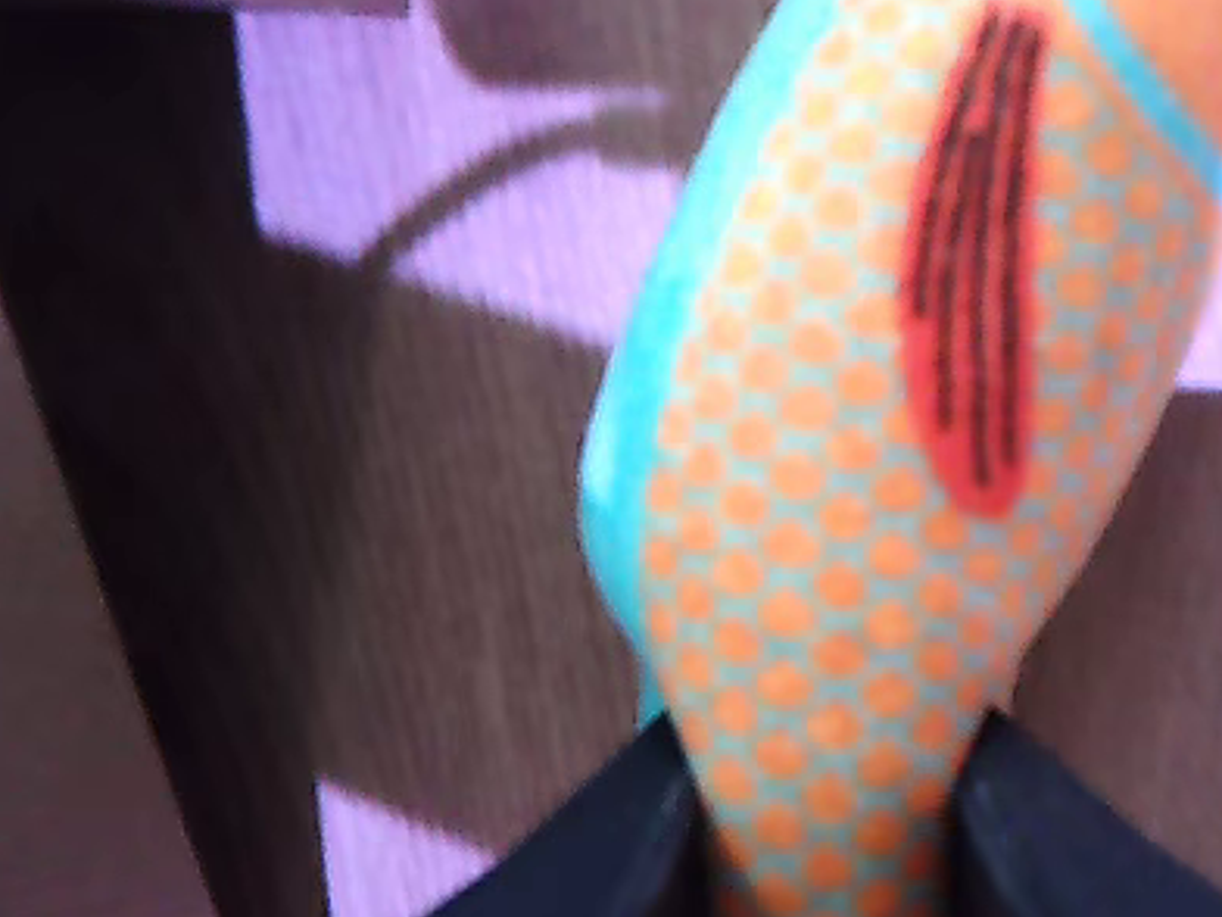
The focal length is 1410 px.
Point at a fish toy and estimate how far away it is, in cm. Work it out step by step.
Pixel: (961, 428)
Endpoints: (666, 236), (1160, 412)
Span in pixels = √((1160 - 666)² + (412 - 236)²) = 524 px
Actual span ≈ 4.4 cm
Distance from the camera = focal length · actual span / span in pixels = 1410 · 4.4 / 524 = 11.8 cm
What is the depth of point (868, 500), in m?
0.11
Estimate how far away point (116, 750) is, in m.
0.14
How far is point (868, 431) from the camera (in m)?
0.11
